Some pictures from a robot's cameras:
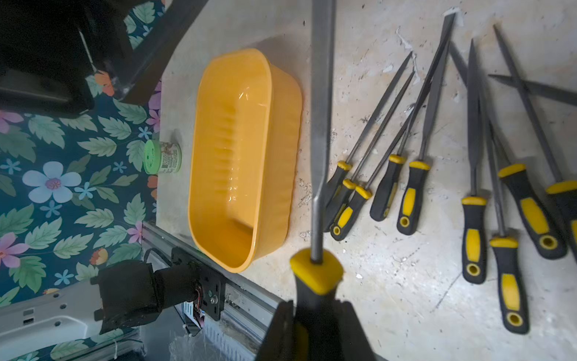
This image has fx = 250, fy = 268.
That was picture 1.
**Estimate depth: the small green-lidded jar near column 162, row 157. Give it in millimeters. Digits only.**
512

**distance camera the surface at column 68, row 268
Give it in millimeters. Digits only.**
612

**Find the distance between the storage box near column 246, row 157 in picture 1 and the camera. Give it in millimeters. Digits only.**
377

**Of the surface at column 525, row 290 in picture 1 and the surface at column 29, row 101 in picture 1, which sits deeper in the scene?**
surface at column 525, row 290 in picture 1

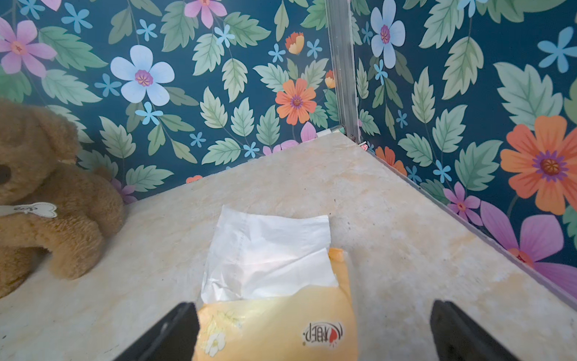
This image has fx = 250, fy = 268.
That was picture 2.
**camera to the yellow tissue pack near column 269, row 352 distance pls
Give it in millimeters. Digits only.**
155

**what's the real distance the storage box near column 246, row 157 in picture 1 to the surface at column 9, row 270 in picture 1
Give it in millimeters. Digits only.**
574

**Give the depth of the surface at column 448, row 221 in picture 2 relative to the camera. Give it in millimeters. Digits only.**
286

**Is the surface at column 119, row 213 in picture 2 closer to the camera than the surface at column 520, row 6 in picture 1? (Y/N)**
N

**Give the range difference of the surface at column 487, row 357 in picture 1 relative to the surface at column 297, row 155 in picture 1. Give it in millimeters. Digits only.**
-128

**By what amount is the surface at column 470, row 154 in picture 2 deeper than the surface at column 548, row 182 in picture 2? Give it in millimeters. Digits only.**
71

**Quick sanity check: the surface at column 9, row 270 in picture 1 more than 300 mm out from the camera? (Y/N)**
Y

